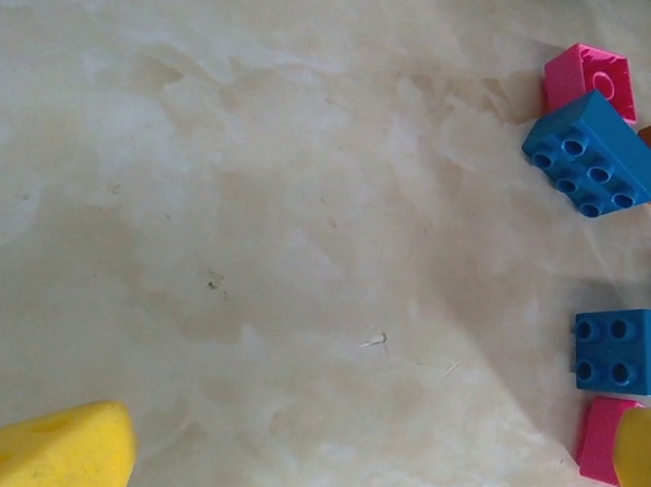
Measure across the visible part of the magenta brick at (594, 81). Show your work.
Physical span ≈ 3.8 cm
Edge pixels: (544, 74), (632, 87)
Span in pixels = √((632 − 544)² + (87 − 74)²) = 89 px
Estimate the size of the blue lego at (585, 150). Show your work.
Physical span ≈ 5.0 cm
Edge pixels: (552, 112), (633, 205)
Span in pixels = √((633 − 552)² + (205 − 112)²) = 123 px
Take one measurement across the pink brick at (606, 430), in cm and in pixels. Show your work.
Physical span ≈ 3.2 cm
Edge pixels: (593, 479), (616, 399)
Span in pixels = √((616 − 593)² + (479 − 399)²) = 83 px
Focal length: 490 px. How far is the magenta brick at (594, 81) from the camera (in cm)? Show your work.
Distance from the camera = focal length × physical span / span in pixels = 490 × 3.8 / 89 = 20.9 cm
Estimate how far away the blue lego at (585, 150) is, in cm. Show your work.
Distance from the camera = focal length × physical span / span in pixels = 490 × 5.0 / 123 = 19.9 cm
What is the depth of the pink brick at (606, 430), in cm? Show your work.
Distance from the camera = focal length × physical span / span in pixels = 490 × 3.2 / 83 = 18.9 cm
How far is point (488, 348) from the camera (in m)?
0.18
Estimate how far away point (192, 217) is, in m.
0.14
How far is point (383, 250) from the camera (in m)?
0.17
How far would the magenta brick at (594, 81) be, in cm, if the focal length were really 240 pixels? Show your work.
Distance from the camera = focal length × physical span / span in pixels = 240 × 3.8 / 89 = 10.2 cm
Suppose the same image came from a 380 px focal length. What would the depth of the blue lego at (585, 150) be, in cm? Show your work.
Distance from the camera = focal length × physical span / span in pixels = 380 × 5.0 / 123 = 15.4 cm
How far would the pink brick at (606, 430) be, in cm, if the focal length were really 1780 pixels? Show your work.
Distance from the camera = focal length × physical span / span in pixels = 1780 × 3.2 / 83 = 68.6 cm
